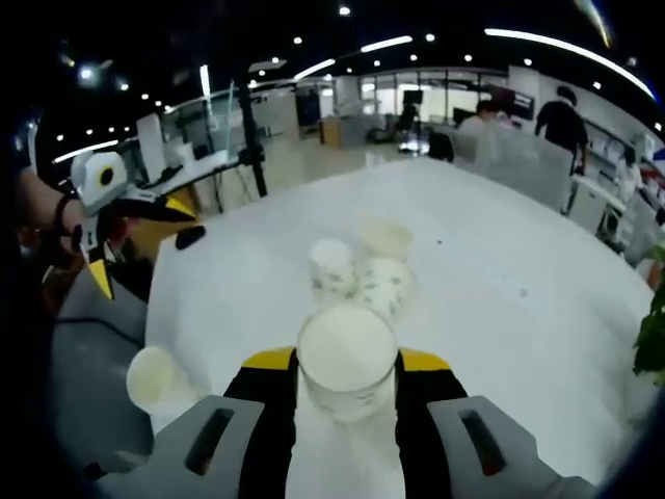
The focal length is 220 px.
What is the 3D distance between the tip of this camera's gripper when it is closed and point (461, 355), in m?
0.186

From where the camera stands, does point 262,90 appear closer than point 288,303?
No

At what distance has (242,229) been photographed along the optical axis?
514 millimetres

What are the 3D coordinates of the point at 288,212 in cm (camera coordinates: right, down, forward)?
(-14.7, -10.8, 56.4)

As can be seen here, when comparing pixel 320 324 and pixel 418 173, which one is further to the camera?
pixel 418 173

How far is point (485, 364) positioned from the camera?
8.27 inches

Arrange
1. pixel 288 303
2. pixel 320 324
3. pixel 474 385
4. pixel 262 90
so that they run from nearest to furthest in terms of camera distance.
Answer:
pixel 320 324 → pixel 474 385 → pixel 288 303 → pixel 262 90

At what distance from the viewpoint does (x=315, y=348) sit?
100mm

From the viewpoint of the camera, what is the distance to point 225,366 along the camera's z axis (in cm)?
23.1

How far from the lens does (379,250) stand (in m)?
0.288

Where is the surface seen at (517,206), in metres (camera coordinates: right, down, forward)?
(0.591, -0.159, 0.566)

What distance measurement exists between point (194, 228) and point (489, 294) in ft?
2.278

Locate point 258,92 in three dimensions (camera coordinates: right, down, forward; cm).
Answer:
(-207.2, -389.8, 397.9)

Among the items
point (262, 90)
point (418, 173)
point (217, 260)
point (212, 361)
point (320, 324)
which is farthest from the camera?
point (262, 90)

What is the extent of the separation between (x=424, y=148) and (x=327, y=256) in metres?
4.842

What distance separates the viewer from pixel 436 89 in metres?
3.642

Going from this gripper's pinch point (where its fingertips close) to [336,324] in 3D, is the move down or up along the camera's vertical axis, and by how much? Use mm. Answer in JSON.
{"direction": "up", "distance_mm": 18}

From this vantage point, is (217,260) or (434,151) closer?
(217,260)

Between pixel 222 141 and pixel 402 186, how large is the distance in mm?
5291

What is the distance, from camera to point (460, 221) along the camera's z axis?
1.587ft

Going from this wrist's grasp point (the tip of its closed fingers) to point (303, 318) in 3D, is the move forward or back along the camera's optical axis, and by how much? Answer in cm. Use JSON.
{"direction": "forward", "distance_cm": 16.8}

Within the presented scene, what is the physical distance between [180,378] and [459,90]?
5.634 metres

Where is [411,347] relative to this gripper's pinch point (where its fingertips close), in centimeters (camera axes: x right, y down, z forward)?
(7.3, 6.2, 12.1)

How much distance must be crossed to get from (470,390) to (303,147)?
18.208ft

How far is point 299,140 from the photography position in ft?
16.027

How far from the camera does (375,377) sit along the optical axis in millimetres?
89

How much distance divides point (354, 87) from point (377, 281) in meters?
5.995
